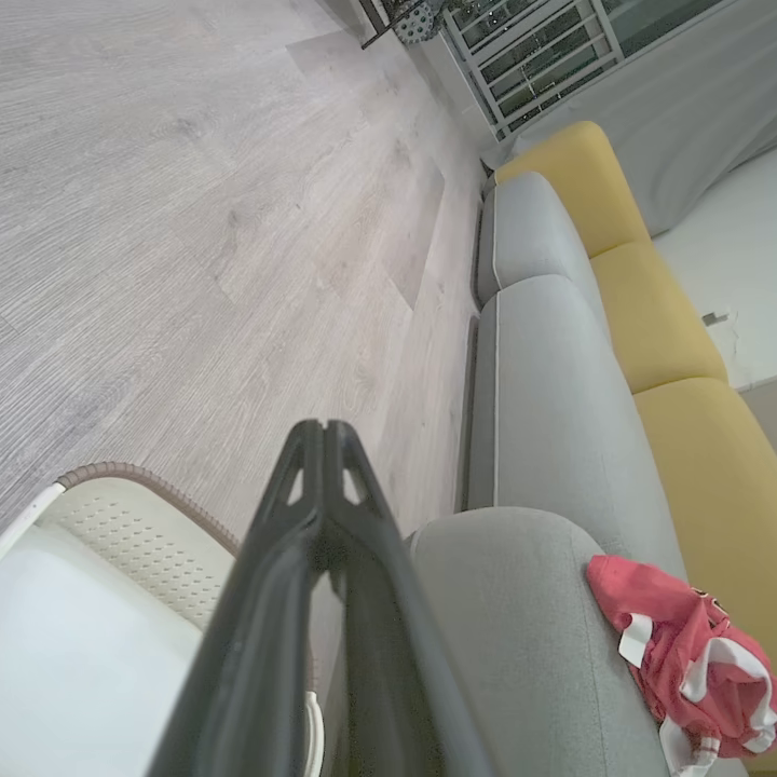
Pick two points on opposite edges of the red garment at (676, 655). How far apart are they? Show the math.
Real size ≈ 12.1 cm
Edge pixels: (633, 675), (736, 629)
Size in the image = √((736 - 633)² + (675 - 629)²) = 113 px
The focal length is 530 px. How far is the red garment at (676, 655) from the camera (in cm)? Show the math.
Depth = focal length × real size / size in the image = 530 × 12.1 / 113 = 56.8 cm
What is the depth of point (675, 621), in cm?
56.0
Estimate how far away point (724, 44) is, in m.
2.934
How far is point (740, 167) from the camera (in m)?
3.342
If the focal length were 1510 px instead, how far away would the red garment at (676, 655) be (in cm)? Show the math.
Depth = focal length × real size / size in the image = 1510 × 12.1 / 113 = 161.7 cm
